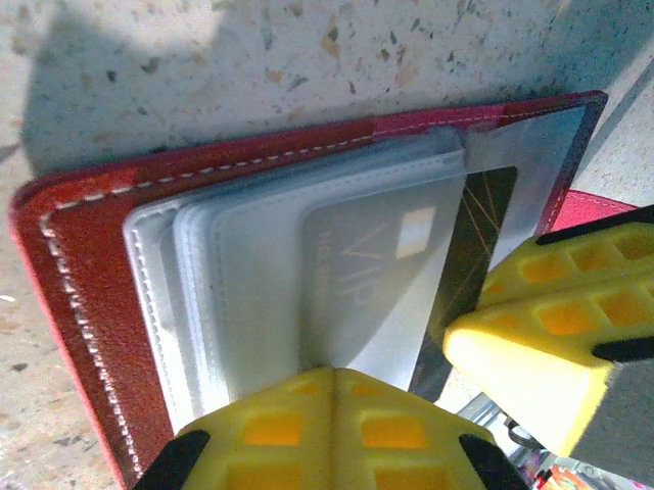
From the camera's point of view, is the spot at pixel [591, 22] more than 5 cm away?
Yes
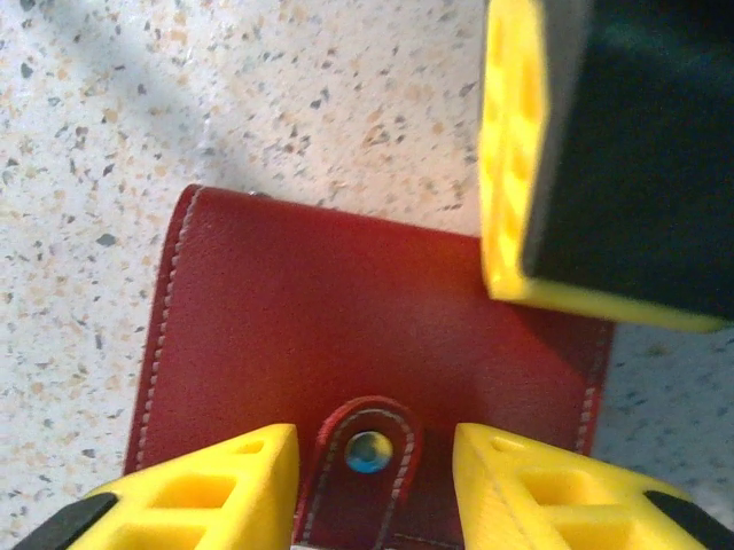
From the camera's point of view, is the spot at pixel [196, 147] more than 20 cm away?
No
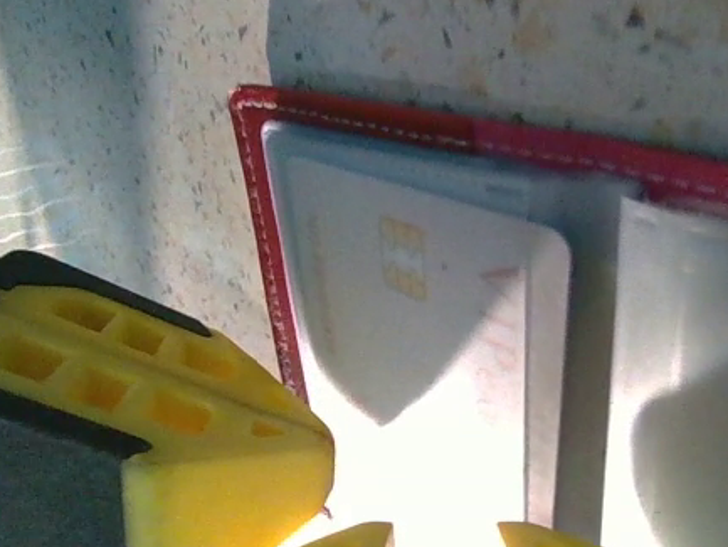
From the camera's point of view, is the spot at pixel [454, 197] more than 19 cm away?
No
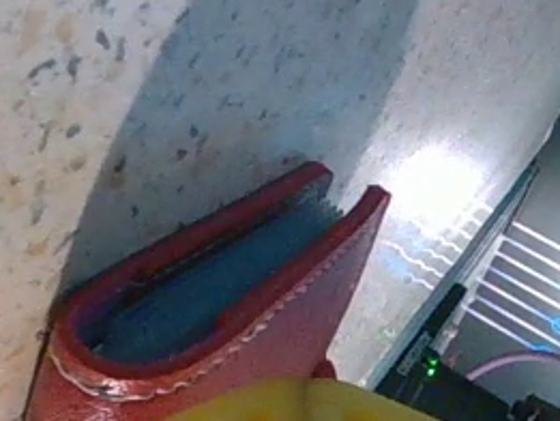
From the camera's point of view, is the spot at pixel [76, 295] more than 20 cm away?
No
